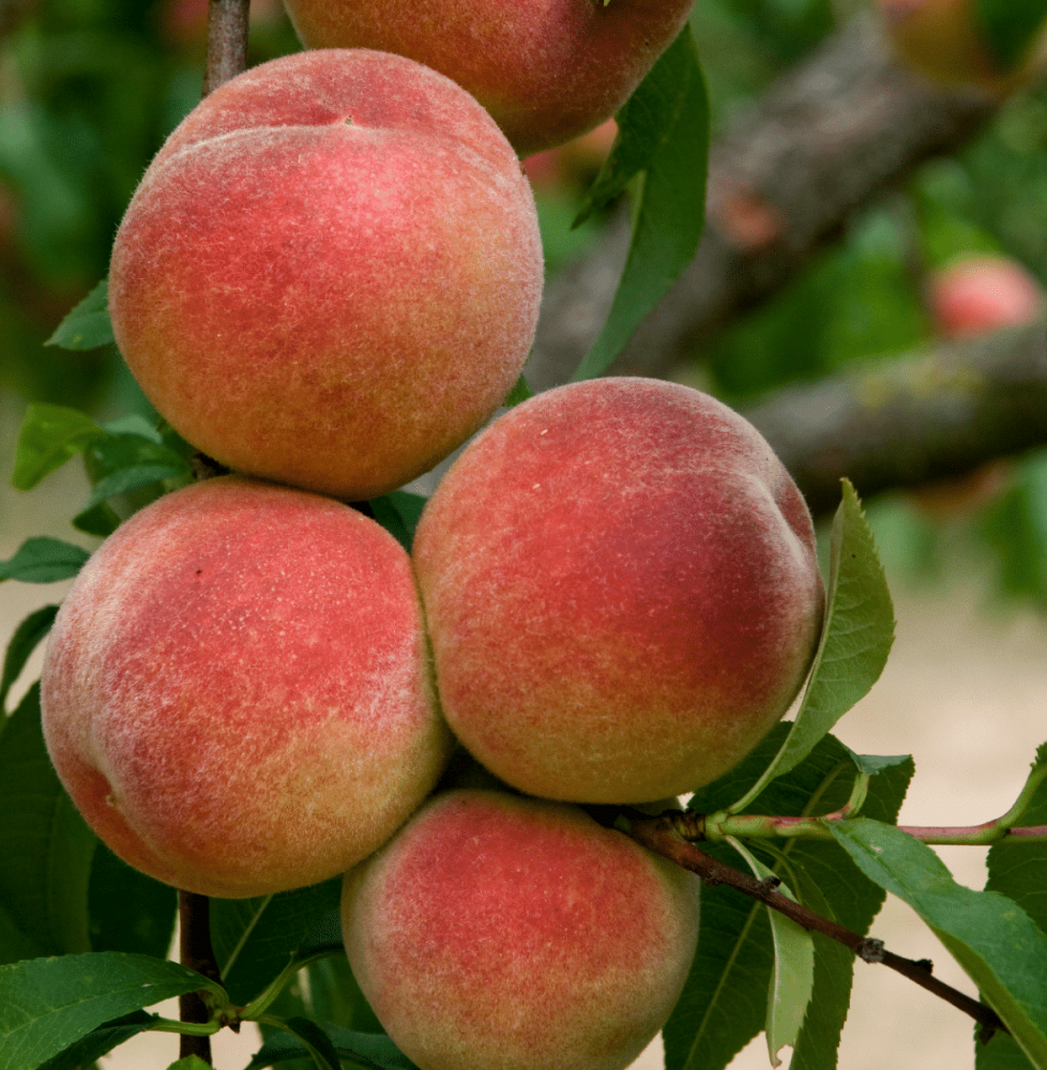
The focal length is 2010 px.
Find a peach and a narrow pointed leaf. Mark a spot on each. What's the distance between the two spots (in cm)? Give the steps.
Peach: at (331, 272), depth ≈ 32.7 cm
Narrow pointed leaf: at (839, 640), depth ≈ 32.8 cm
Difference across the image ≈ 10.2 cm
Depth difference = 32.8 − 32.7 = 0.1 cm
Distance = √(difference across the image² + depth difference²) = √(10.2² + 0.1²) = 10.2 cm
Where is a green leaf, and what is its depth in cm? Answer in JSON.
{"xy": [658, 194], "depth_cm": 42.7}
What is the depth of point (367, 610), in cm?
33.2
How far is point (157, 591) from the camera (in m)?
0.326
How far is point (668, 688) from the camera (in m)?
0.319
